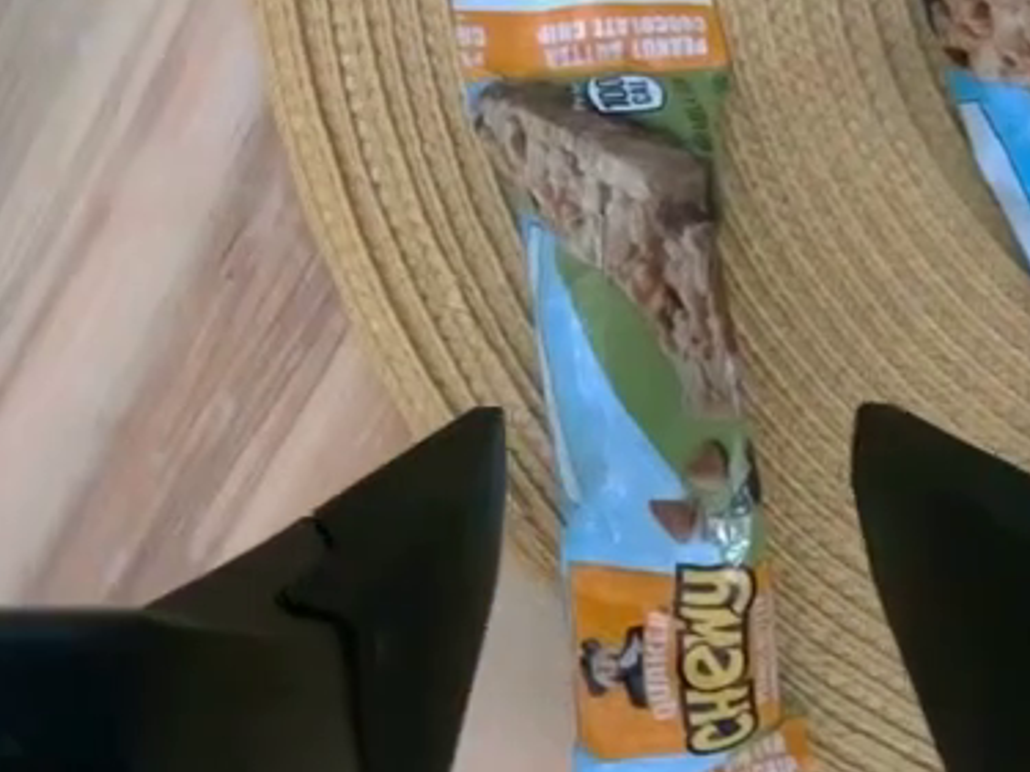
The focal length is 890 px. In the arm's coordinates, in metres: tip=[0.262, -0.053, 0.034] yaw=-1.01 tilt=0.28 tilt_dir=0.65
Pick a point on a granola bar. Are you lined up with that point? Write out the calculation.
Granola bar: at (627, 287)
Spot straight below the gripper: (679, 413)
Offset right in the picture ≈ -0.008 m
Offset up in the picture ≈ 0.018 m
Picture right, in the arm's axes = (cos(yaw), sin(yaw)) = (cos(-1.01), sin(-1.01)) = (0.532, -0.847)
Picture up, in the arm's axes = (-sin(yaw), cos(yaw)) = (0.847, 0.532)
Move = offset right × picture right + offset up × picture up = -0.008 × (0.532, -0.847) + 0.018 × (0.847, 0.532) = (0.011, 0.016) m
Goal = tip + move = (0.262, -0.053) + (0.011, 0.016) = (0.273, -0.037) m
Distance to move = √(0.011² + 0.016²) = 0.019 m
Lined up (within 0.02 m)? 0.019 < 0.02, so yes
